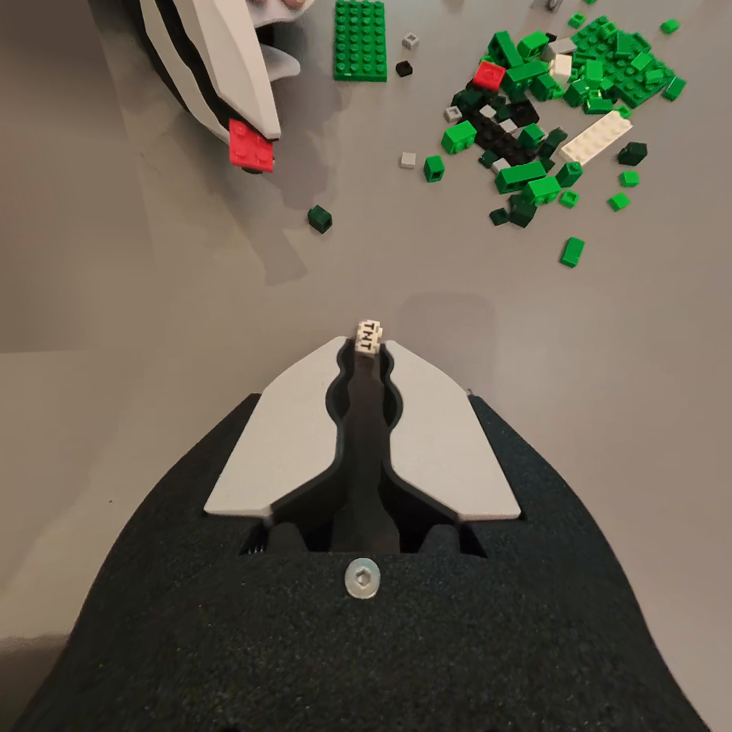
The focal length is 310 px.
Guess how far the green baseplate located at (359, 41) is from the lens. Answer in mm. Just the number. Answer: 193
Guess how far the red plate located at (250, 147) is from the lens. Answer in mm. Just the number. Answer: 122
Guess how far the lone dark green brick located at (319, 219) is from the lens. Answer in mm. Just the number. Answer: 156
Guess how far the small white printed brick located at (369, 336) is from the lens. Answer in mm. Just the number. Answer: 144
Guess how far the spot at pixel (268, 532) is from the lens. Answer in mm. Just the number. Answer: 62
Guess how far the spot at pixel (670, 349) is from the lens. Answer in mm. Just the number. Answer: 155
